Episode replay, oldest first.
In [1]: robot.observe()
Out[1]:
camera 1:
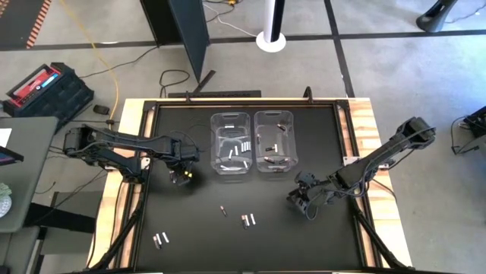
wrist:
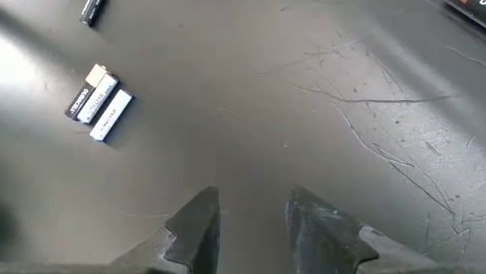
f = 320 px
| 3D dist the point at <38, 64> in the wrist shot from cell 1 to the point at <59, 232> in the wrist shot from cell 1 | 175 mm. |
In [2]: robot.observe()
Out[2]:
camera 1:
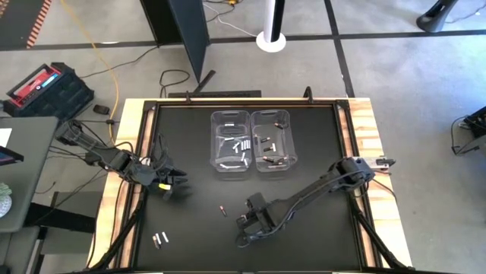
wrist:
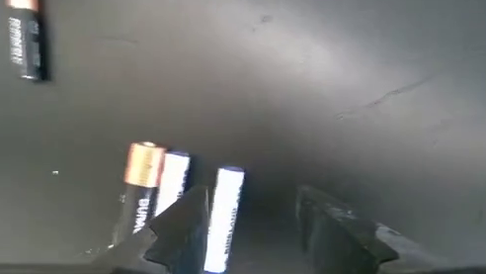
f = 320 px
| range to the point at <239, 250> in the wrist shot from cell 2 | 129 mm. |
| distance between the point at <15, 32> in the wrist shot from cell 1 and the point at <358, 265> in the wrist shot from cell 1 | 417 mm. |
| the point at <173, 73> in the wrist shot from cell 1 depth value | 228 mm. |
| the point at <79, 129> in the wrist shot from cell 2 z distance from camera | 133 mm. |
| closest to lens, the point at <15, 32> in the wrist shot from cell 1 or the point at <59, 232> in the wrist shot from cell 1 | The point at <59, 232> in the wrist shot from cell 1. |
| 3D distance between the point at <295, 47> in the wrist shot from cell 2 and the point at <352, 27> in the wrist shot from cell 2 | 23 mm. |
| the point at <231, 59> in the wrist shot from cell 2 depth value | 131 mm. |
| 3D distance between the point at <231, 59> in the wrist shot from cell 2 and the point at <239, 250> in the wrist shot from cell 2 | 77 mm. |
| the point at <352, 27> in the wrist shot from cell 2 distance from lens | 129 mm. |
